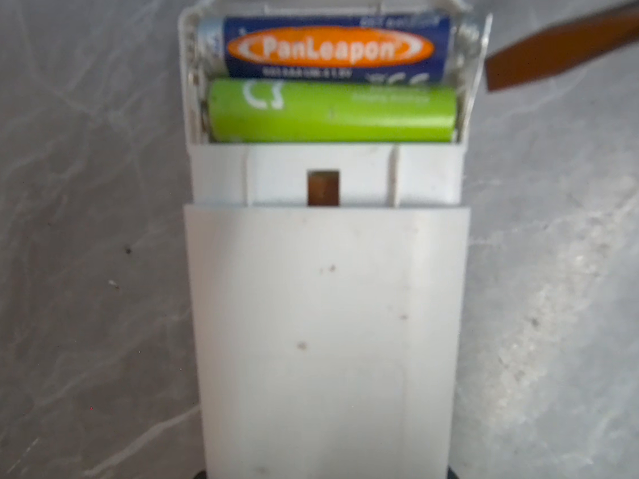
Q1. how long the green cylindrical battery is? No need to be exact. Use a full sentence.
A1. The estimated length of the green cylindrical battery is 4 cm.

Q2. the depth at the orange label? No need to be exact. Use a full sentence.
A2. The camera sees the orange label at a depth of 7 cm.

